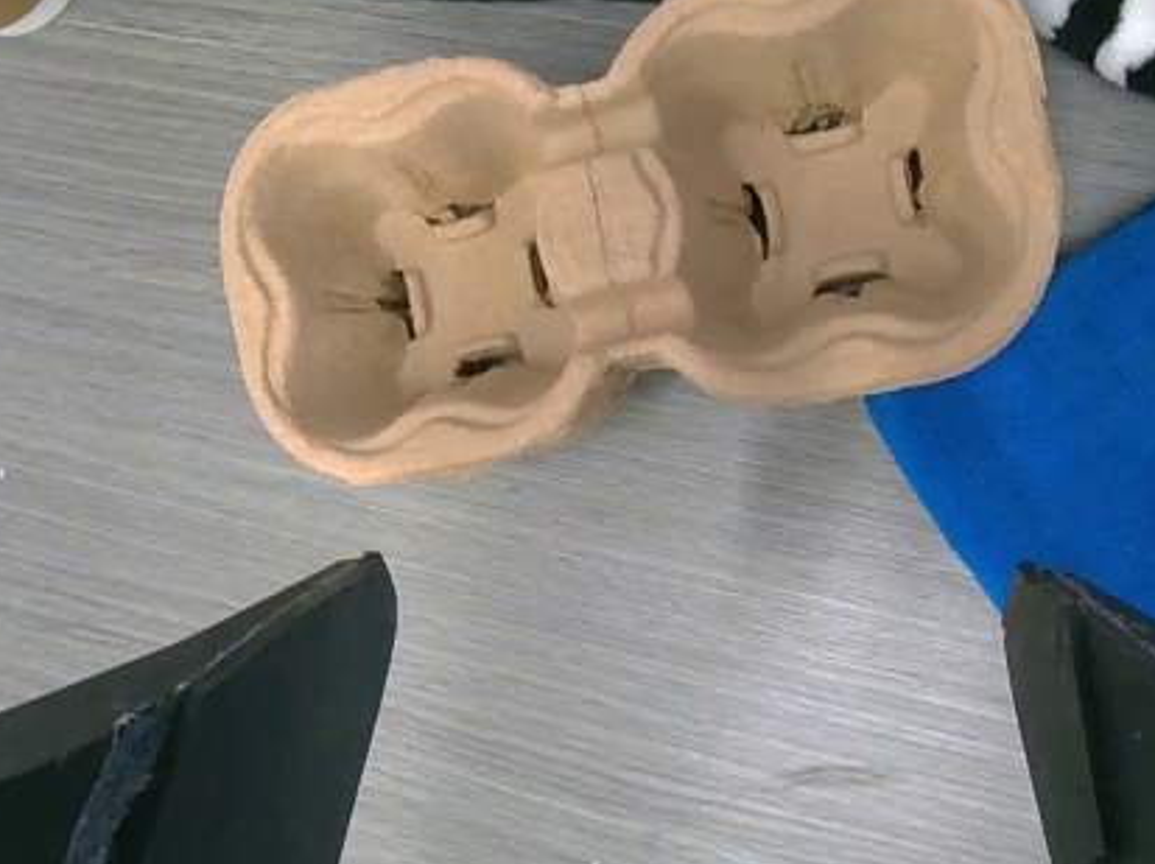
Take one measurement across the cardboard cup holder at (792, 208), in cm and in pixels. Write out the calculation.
Physical size ≈ 21.3 cm
Opposite edges: (227, 292), (1044, 129)
Apparent size = √((1044 - 227)² + (292 - 129)²) = 833 px
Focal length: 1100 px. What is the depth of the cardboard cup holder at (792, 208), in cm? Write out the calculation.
Depth = focal length · physical size / apparent size = 1100 · 21.3 / 833 = 28.1 cm
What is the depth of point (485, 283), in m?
0.321
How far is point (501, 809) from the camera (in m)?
0.357
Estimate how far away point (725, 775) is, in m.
0.342
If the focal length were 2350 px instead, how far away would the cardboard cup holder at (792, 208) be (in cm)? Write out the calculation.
Depth = focal length · physical size / apparent size = 2350 · 21.3 / 833 = 60.1 cm
